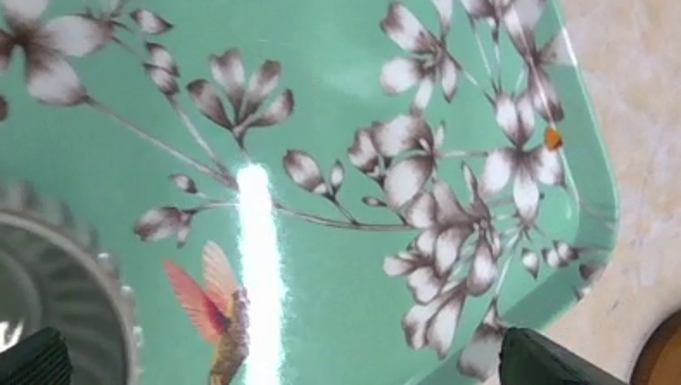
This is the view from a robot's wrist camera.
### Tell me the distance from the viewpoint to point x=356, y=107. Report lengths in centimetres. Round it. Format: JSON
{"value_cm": 32}

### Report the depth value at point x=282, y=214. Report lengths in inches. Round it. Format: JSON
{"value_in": 12}

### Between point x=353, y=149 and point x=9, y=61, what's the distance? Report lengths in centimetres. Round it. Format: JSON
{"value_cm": 14}

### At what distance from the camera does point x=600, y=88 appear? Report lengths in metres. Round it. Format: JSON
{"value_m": 0.41}

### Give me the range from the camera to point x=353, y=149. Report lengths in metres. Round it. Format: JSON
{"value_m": 0.32}

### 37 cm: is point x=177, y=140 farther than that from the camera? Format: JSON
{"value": false}

